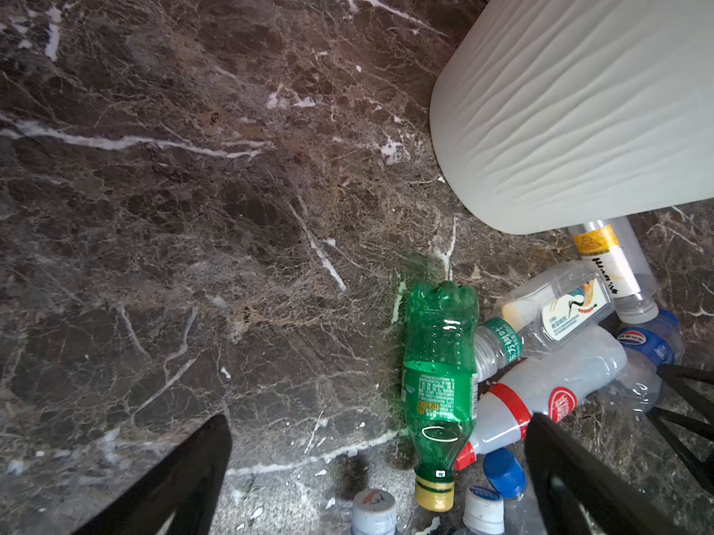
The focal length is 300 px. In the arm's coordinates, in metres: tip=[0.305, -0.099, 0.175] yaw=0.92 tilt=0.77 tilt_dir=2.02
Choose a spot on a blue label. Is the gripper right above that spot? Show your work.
Blue label: at (638, 339)
Where the gripper would land: (290, 368)
Offset right in the image ≈ 0.384 m
Offset up in the image ≈ 0.014 m
Image right, in the arm's axes = (cos(yaw), sin(yaw)) = (cos(0.92), sin(0.92)) = (0.606, 0.796)
Image up, in the arm's axes = (-sin(yaw), cos(yaw)) = (-0.796, 0.606)
Move = offset right × image right + offset up × image up = 0.384 × (0.606, 0.796) + 0.014 × (-0.796, 0.606) = (0.222, 0.314) m
New position = tip + move = (0.305, -0.099) + (0.222, 0.314) = (0.527, 0.215) m
Distance to move = √(0.222² + 0.314²) = 0.385 m
Lined up (within 0.02 m)? 0.385 ≥ 0.02, so no
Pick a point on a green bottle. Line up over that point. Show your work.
Green bottle: at (442, 318)
Where the gripper would land: (290, 368)
Offset right in the image ≈ 0.105 m
Offset up in the image ≈ 0.036 m
Image right, in the arm's axes = (cos(yaw), sin(yaw)) = (cos(0.92), sin(0.92)) = (0.606, 0.796)
Image up, in the arm's axes = (-sin(yaw), cos(yaw)) = (-0.796, 0.606)
Move = offset right × image right + offset up × image up = 0.105 × (0.606, 0.796) + 0.036 × (-0.796, 0.606) = (0.035, 0.105) m
New position = tip + move = (0.305, -0.099) + (0.035, 0.105) = (0.340, 0.006) m
Distance to move = √(0.035² + 0.105²) = 0.111 m
Already lined up (within 0.02 m)? 0.111 ≥ 0.02, so no
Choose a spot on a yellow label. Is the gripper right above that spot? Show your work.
Yellow label: at (596, 242)
Where the gripper would land: (290, 368)
Offset right in the image ≈ 0.339 m
Offset up in the image ≈ 0.119 m
Image right, in the arm's axes = (cos(yaw), sin(yaw)) = (cos(0.92), sin(0.92)) = (0.606, 0.796)
Image up, in the arm's axes = (-sin(yaw), cos(yaw)) = (-0.796, 0.606)
Move = offset right × image right + offset up × image up = 0.339 × (0.606, 0.796) + 0.119 × (-0.796, 0.606) = (0.111, 0.342) m
New position = tip + move = (0.305, -0.099) + (0.111, 0.342) = (0.416, 0.243) m
Distance to move = √(0.111² + 0.342²) = 0.360 m
Lined up (within 0.02 m)? 0.360 ≥ 0.02, so no
